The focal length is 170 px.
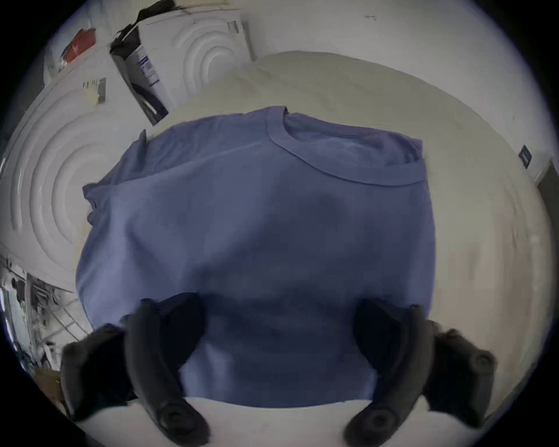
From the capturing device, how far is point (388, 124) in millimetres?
142

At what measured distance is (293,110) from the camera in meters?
0.168

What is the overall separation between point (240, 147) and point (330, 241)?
10.6 centimetres

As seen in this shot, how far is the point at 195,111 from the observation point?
0.217 m

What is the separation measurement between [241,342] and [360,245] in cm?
9.3

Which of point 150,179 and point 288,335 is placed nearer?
point 288,335

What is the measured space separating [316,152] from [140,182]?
0.187m

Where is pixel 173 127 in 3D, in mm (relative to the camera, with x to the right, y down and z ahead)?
(-155, -142, 182)

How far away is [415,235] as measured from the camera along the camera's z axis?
0.088 meters

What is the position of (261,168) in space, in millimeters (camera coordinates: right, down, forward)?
(-14, -41, 118)

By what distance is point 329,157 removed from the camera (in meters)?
0.114

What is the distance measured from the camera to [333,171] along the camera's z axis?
109 millimetres

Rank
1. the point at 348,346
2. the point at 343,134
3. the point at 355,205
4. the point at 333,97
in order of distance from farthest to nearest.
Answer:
1. the point at 333,97
2. the point at 343,134
3. the point at 355,205
4. the point at 348,346

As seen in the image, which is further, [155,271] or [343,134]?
[343,134]

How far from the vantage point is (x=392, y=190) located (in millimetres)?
101

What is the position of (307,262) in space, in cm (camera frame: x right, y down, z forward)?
(1.6, 2.2, 9.4)

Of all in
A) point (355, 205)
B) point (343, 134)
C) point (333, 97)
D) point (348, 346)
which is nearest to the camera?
point (348, 346)

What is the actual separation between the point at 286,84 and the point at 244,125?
164 millimetres

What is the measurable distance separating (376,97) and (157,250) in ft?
1.100

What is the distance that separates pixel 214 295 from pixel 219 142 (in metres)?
0.134

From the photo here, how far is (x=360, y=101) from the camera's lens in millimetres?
170

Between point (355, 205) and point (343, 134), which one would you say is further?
point (343, 134)

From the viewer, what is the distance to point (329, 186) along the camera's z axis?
0.351 feet
